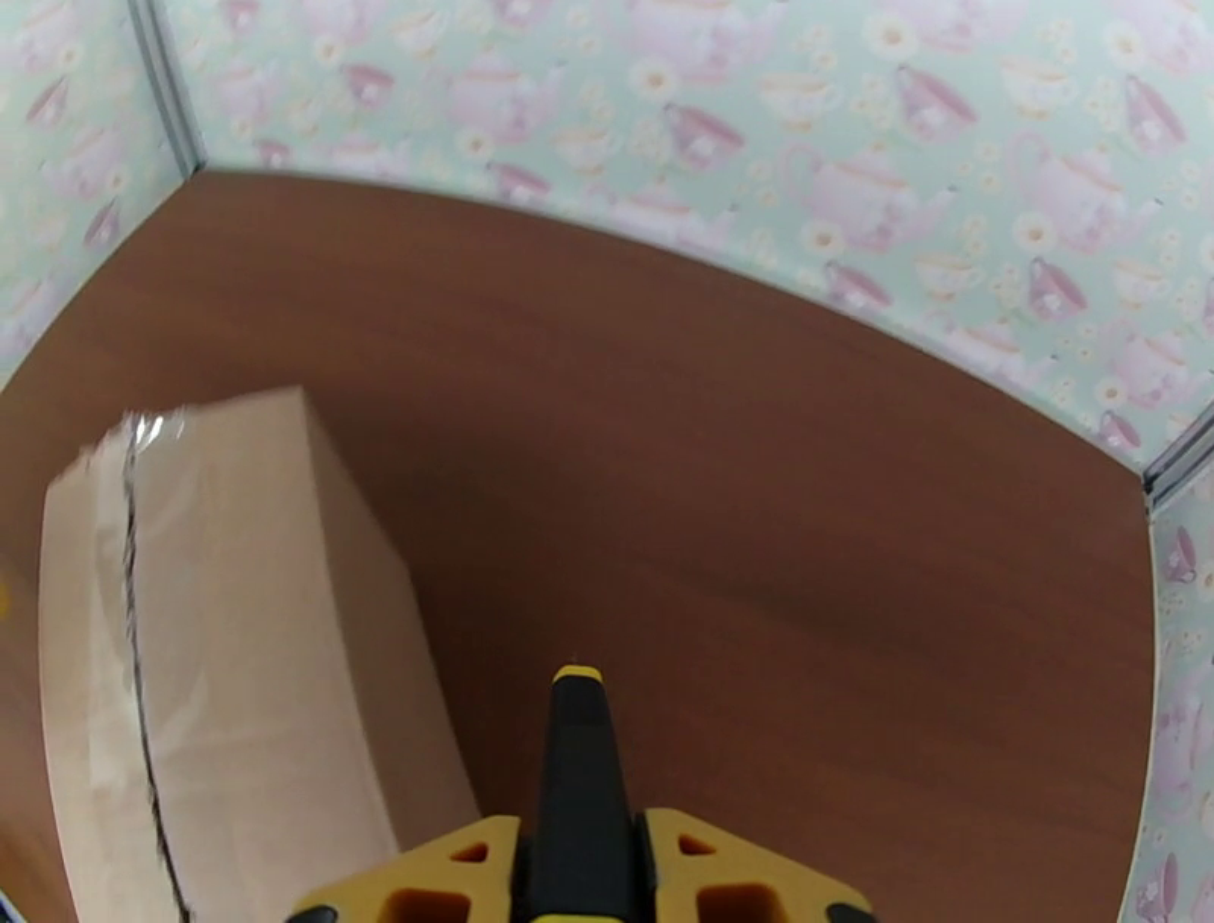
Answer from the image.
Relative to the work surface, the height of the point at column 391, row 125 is 0.046 m.
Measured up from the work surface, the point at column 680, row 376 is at 0.000 m.
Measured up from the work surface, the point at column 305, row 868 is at 0.168 m.
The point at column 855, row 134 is 0.143 m above the work surface.
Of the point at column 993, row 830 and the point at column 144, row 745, the point at column 993, row 830 is lower.
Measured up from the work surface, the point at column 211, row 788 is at 0.170 m.
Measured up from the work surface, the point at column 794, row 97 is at 0.156 m.
